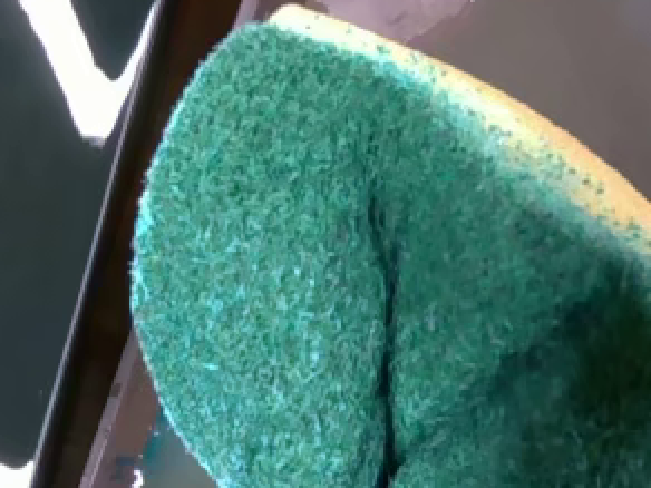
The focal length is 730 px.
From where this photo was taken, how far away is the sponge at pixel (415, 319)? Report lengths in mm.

77 mm

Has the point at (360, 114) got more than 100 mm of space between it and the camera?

no

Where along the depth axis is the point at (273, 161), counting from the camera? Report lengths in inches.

3.1 in

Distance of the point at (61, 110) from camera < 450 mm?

yes

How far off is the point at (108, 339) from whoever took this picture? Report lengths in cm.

20.6 cm

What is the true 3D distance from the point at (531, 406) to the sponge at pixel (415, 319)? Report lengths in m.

0.015 m

